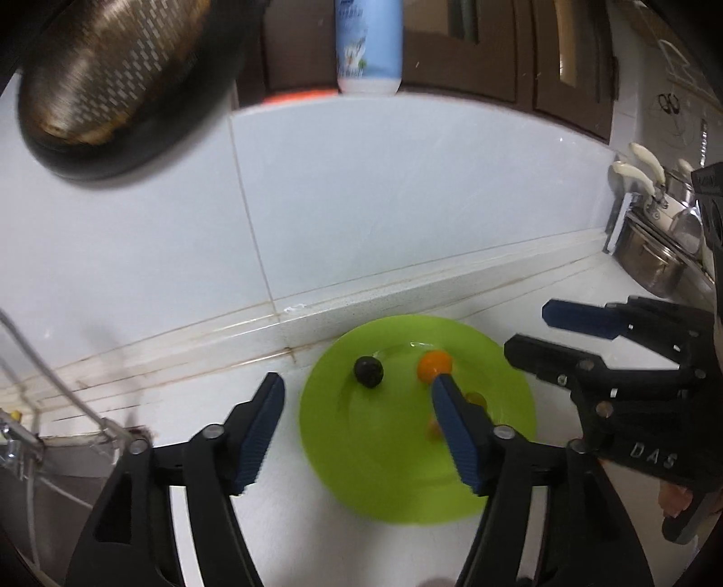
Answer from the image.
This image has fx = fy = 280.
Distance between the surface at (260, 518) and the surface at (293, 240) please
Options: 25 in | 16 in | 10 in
10 in
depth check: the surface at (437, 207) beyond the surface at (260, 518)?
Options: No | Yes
Yes
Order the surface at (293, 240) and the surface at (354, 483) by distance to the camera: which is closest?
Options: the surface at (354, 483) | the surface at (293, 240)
the surface at (354, 483)
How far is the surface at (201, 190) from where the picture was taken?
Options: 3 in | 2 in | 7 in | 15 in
7 in
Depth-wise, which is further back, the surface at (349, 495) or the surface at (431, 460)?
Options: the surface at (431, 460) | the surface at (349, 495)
the surface at (431, 460)
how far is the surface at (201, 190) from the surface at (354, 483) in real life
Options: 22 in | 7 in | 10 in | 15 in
10 in
